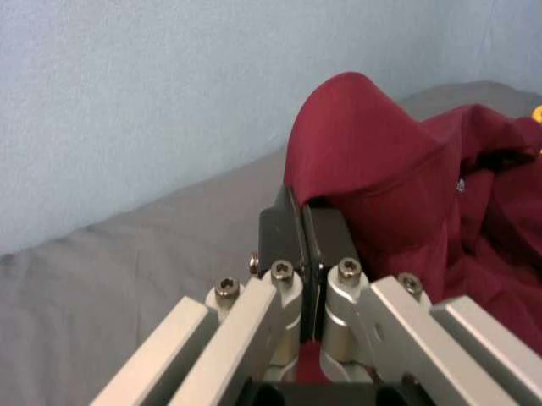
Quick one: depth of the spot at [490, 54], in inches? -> Close to 21.8 in.
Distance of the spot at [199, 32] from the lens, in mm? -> It's about 409 mm away.
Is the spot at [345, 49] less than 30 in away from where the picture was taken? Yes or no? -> yes
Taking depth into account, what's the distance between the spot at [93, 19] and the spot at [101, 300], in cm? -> roughly 27.5 cm
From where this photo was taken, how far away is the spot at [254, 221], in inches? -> Looks like 14.1 in.
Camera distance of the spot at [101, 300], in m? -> Close to 0.302 m.
